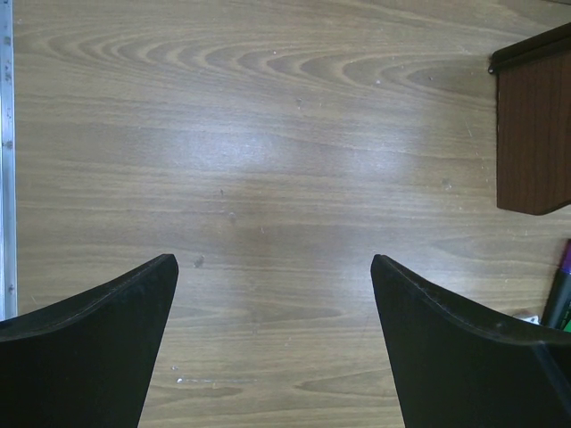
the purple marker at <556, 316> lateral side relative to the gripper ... right
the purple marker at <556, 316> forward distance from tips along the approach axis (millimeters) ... 59
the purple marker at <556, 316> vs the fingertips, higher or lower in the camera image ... lower
